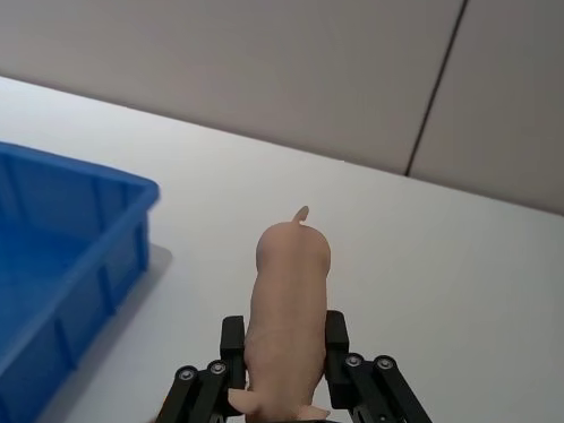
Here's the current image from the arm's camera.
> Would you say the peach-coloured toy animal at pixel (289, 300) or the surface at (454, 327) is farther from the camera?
The farther one is the surface at (454, 327).
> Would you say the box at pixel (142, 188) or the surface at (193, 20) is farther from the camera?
The farther one is the surface at (193, 20).
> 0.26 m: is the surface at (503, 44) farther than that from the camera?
Yes
